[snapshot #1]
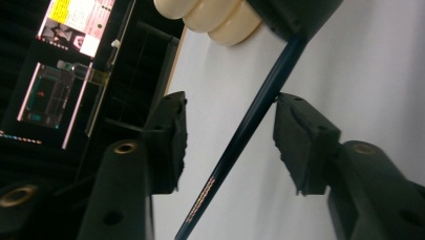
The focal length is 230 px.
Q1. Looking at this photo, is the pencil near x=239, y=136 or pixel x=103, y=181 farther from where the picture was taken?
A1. the pencil near x=239, y=136

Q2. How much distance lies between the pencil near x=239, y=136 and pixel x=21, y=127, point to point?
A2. approximately 1834 millimetres

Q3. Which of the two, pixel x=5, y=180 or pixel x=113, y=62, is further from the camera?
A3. pixel x=5, y=180

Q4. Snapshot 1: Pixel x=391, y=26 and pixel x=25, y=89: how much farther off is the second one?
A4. approximately 1328 millimetres

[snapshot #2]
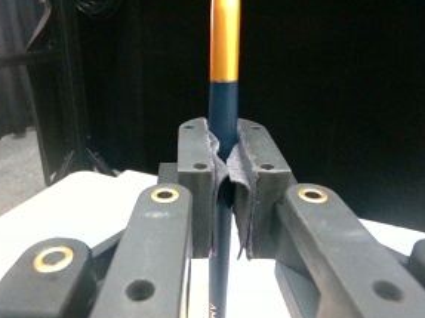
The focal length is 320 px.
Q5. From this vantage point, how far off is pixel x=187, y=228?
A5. approximately 64 millimetres

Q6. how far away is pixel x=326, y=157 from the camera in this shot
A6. approximately 1017 millimetres

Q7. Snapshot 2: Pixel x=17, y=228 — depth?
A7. approximately 390 millimetres

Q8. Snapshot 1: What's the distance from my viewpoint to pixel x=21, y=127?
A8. approximately 1454 millimetres

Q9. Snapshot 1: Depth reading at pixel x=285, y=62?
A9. approximately 96 millimetres

